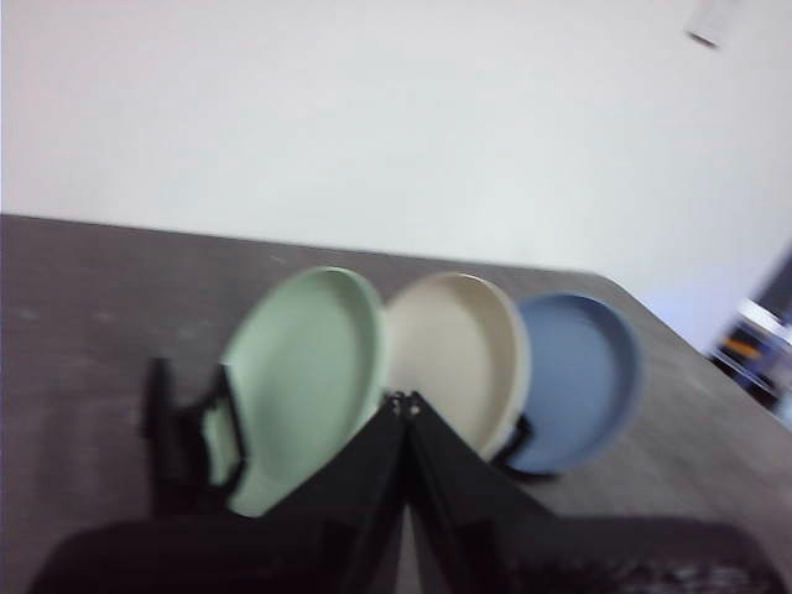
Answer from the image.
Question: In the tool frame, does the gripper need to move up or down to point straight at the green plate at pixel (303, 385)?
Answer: Down

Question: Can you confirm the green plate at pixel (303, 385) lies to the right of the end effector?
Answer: No

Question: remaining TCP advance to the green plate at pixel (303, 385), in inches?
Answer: Approximately 11.6 in

